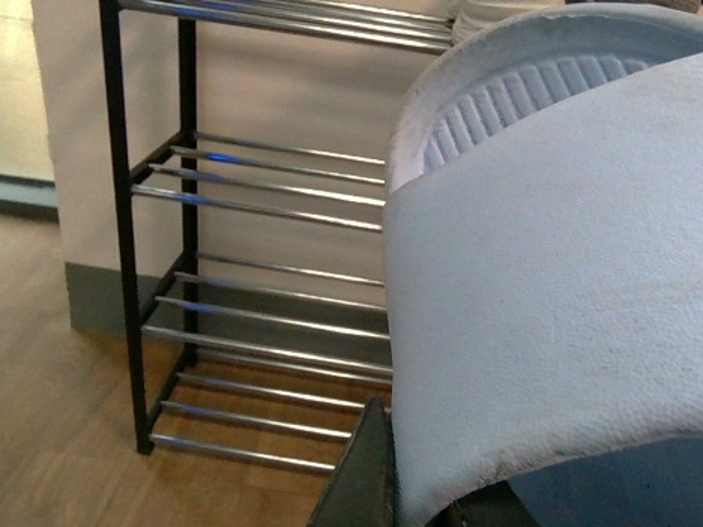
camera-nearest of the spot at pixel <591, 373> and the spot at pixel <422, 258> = spot at pixel <591, 373>
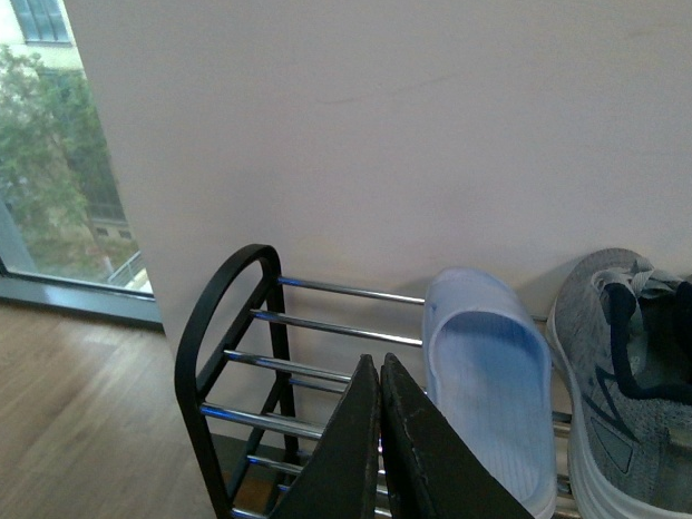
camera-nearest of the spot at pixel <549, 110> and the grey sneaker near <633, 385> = grey sneaker near <633, 385>
